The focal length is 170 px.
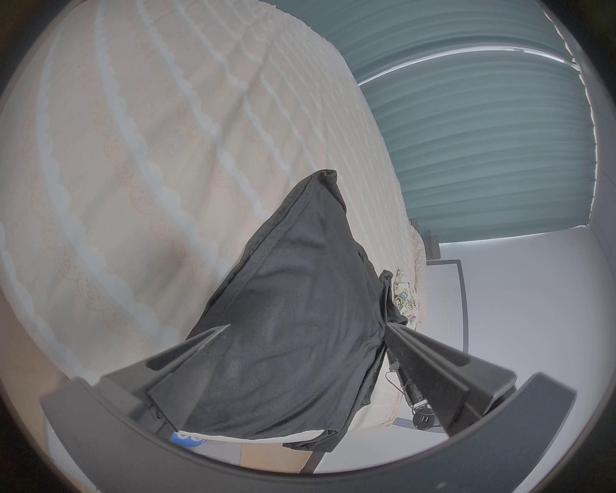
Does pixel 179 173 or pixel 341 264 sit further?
pixel 341 264

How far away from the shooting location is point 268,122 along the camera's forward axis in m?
0.199

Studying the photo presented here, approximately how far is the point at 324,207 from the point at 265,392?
0.885 feet

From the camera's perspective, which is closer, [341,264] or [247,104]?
[247,104]

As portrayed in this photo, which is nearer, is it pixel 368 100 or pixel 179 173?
pixel 179 173

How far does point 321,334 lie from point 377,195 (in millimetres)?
520

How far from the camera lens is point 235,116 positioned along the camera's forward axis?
0.158m

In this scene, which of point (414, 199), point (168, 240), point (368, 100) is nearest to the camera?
point (168, 240)

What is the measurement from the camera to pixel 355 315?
332mm

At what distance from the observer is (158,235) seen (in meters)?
0.104

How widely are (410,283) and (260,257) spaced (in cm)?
72.6

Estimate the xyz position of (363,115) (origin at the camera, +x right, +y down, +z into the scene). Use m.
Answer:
(0.272, -0.634, 0.654)

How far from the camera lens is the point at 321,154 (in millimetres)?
299

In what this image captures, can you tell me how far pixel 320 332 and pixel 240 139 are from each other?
11.32 inches

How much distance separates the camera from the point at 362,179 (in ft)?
1.516

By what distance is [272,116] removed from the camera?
0.207 metres

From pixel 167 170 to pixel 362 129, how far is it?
0.703 metres

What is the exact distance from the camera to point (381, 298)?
1.485 feet

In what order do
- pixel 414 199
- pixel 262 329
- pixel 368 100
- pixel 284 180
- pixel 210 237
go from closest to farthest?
pixel 210 237, pixel 262 329, pixel 284 180, pixel 368 100, pixel 414 199

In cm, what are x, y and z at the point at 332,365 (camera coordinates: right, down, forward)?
(4.5, 21.2, 25.7)

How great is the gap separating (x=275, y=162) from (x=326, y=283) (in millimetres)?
192

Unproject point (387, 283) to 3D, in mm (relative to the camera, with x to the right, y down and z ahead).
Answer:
(251, 117, 487)

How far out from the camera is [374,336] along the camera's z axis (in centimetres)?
40.9
